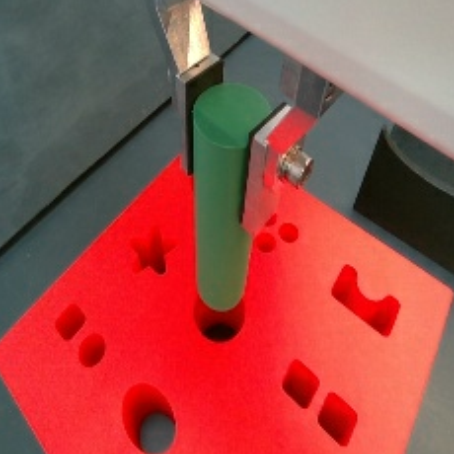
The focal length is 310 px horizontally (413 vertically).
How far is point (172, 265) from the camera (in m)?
0.23
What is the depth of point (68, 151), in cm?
33.8
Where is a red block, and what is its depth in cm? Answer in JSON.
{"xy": [314, 383], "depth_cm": 19.3}
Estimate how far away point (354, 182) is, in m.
0.33
